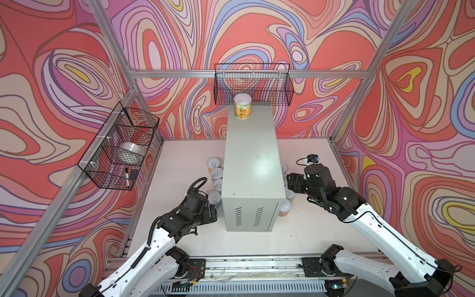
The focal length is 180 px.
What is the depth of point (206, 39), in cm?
83.0
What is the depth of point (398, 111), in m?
0.764
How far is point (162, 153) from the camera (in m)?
1.163
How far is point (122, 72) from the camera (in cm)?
87.6
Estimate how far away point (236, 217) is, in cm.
71.2
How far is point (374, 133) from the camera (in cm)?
90.5
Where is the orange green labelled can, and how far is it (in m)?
(284, 211), 0.852 m
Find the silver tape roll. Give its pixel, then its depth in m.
(130, 152), 0.715 m
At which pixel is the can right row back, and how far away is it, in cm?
(284, 168), 101.4 cm
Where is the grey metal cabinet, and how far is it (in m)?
(253, 193), 0.588 m
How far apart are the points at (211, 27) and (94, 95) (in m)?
0.558
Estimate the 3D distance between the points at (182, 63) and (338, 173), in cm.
104.9
